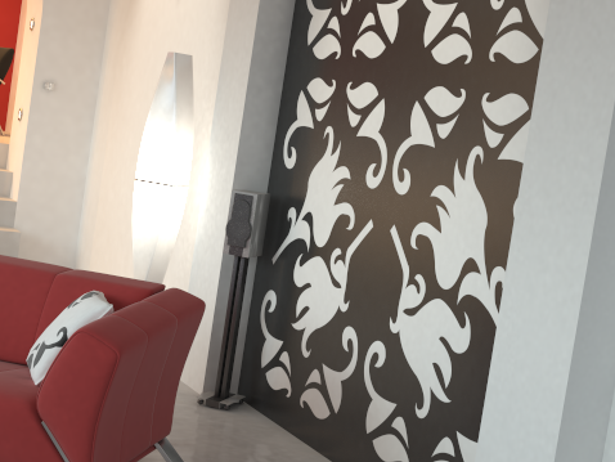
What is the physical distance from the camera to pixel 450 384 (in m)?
4.42

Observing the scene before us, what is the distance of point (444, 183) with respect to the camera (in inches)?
181

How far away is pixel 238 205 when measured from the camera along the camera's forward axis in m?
5.76

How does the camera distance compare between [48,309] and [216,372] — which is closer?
[48,309]

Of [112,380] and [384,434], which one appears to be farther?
[384,434]

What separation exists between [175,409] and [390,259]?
4.93 feet

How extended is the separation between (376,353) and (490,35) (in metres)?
1.46

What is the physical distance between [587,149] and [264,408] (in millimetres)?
2807

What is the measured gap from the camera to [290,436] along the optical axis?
551 centimetres

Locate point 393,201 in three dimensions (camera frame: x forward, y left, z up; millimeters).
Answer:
(4925, -371, 128)

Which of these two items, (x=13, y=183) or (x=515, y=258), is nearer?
(x=515, y=258)

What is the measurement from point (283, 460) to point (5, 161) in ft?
16.2

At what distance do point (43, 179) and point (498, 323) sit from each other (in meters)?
5.71

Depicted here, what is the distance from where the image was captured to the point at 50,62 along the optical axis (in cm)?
875

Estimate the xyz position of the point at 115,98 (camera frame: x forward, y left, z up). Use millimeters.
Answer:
(8546, 1421, 983)

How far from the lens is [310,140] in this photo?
5.67m

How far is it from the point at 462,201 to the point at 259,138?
1797mm

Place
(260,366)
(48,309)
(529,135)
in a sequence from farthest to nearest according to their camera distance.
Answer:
(260,366) > (48,309) > (529,135)

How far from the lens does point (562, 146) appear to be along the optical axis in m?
3.65

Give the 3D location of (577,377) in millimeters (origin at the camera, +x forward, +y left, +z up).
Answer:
(3538, -845, -460)

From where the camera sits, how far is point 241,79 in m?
6.00

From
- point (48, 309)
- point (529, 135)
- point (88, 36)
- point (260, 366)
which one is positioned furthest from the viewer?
point (88, 36)

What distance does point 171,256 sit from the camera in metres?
7.21
